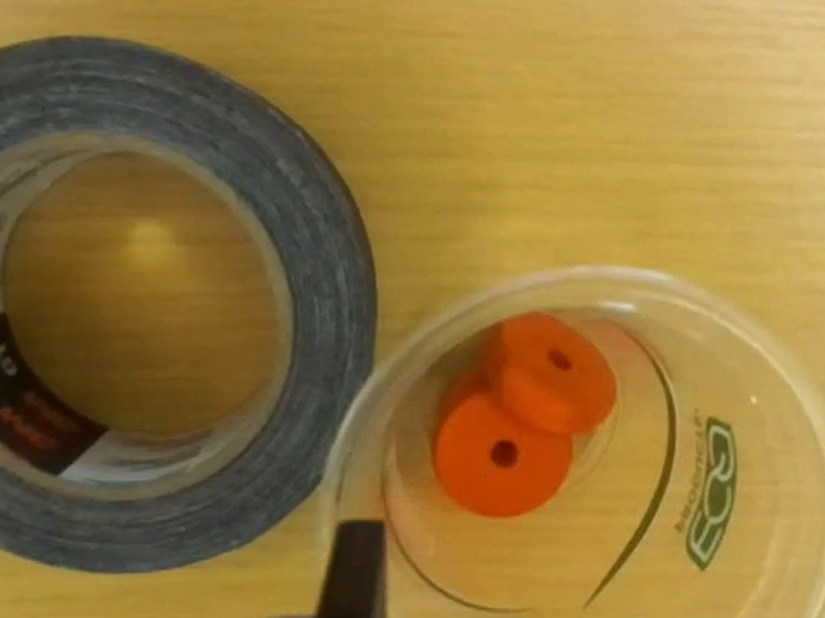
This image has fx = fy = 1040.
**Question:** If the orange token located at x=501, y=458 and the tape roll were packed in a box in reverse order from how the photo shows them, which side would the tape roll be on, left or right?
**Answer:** right

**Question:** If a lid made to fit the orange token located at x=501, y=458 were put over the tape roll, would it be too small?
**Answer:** yes

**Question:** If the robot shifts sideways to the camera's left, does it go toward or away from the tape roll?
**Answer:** toward

